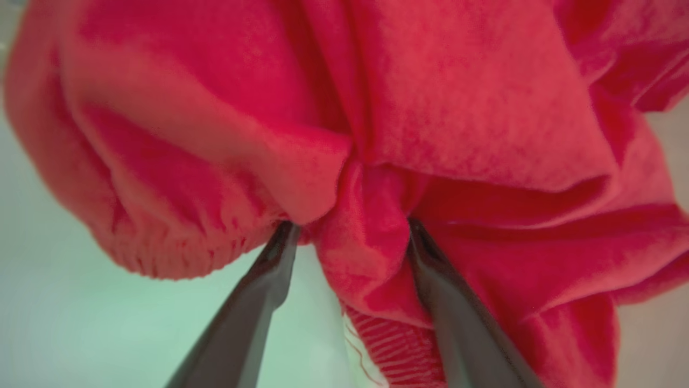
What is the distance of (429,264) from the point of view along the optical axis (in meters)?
0.081
